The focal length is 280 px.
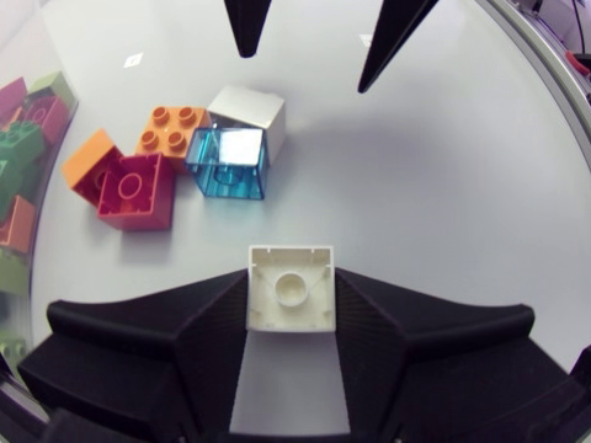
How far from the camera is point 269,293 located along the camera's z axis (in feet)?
0.337

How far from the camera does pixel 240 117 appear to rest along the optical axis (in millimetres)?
113

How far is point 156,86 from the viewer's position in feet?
0.529

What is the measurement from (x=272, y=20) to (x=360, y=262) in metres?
0.204

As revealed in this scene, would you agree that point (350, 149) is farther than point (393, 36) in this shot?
Yes

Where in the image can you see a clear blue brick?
(227, 165)

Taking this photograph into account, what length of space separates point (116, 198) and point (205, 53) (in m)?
0.130

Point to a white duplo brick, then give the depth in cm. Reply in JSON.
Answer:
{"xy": [291, 286], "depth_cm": 10.3}

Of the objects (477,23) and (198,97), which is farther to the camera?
(477,23)

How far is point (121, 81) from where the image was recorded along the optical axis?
16.4 centimetres

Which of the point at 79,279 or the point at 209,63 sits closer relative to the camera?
the point at 79,279

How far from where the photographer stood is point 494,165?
0.484 ft

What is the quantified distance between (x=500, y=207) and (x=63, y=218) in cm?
26.8

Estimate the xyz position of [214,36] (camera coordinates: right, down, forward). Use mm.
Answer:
(-65, -147, 181)

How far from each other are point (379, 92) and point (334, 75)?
3.2 cm

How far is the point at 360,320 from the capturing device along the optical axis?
6.8cm

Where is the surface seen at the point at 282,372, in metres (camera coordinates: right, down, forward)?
(-0.005, 0.066, 0.109)

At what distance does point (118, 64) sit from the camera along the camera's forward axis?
0.172 metres

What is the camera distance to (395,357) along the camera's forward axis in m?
0.042

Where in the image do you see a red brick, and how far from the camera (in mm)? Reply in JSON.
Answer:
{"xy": [134, 192], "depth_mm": 120}
